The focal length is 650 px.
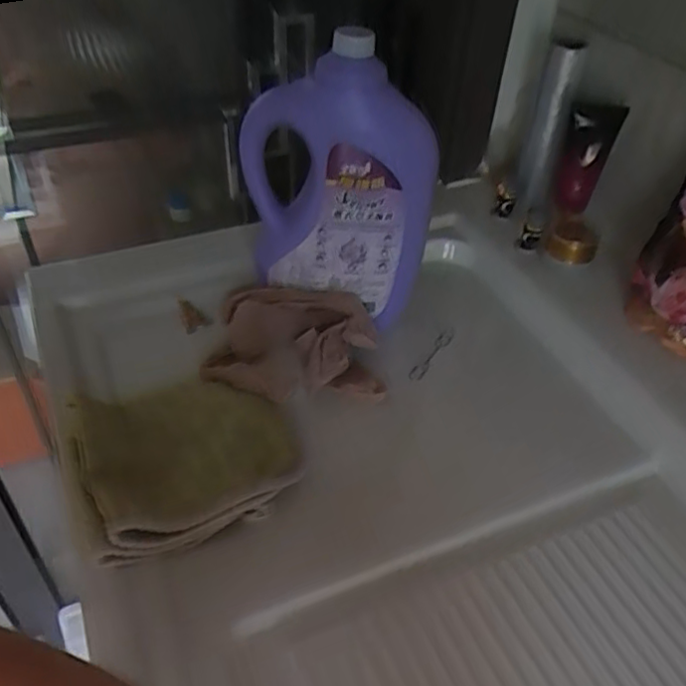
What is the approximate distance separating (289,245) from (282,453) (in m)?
0.219

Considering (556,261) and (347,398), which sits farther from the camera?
(556,261)

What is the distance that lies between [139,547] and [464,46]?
2.123 feet

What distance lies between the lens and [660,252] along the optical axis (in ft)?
2.107

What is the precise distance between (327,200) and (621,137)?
0.383m

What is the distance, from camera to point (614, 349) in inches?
30.55

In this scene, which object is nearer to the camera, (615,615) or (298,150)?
(615,615)

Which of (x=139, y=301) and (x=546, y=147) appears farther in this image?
(x=546, y=147)

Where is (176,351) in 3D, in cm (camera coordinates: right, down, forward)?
(-18.0, 0.9, 70.7)

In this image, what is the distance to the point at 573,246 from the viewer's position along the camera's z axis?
2.309 ft

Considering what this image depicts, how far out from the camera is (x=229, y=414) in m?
0.560

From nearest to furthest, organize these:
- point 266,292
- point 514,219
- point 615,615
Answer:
1. point 615,615
2. point 266,292
3. point 514,219

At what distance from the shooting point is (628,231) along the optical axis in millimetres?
698

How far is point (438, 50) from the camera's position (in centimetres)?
75.8

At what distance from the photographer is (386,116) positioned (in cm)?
54.3

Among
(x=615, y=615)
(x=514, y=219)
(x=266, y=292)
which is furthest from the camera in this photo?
(x=514, y=219)

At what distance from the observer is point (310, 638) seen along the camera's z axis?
1.476ft

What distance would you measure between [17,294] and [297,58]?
1079mm

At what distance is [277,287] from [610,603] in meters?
0.415

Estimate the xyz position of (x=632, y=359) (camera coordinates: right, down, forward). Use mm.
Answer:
(344, 19, 776)

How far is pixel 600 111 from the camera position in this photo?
708mm

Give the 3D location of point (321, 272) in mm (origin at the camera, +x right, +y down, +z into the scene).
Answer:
(-21, -68, 631)

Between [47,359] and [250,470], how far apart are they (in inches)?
13.49
